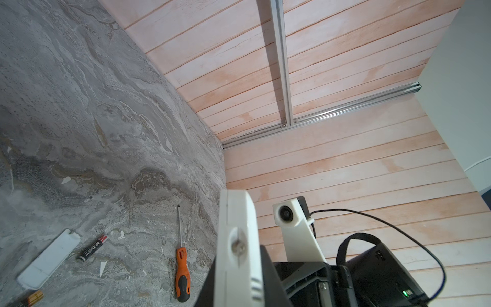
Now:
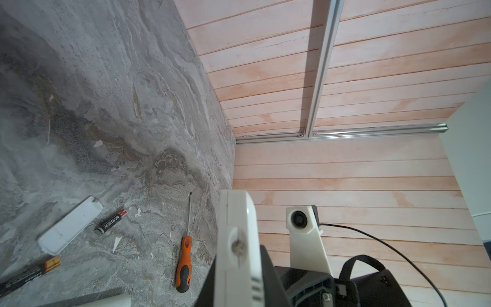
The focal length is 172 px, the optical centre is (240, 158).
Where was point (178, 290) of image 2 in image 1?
[179, 300]
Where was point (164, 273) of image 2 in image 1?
[161, 286]
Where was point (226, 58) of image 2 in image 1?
[191, 70]
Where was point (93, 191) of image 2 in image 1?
[68, 224]
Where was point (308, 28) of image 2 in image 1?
[259, 25]
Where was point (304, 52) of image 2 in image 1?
[263, 47]
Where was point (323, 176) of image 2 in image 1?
[312, 160]
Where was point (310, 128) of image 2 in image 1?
[290, 117]
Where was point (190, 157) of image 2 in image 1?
[171, 172]
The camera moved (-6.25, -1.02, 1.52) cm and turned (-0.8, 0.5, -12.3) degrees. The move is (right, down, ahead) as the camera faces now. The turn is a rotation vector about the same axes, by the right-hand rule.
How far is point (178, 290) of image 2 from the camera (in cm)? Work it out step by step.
In image 1: (179, 300)
Lens distortion: small, but non-square pixels can throw off triangulation
Estimated depth ≈ 35.9 cm
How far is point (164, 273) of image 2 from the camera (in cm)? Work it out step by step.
In image 1: (161, 286)
Lens distortion: small, but non-square pixels can throw off triangulation
Estimated depth ≈ 33.8 cm
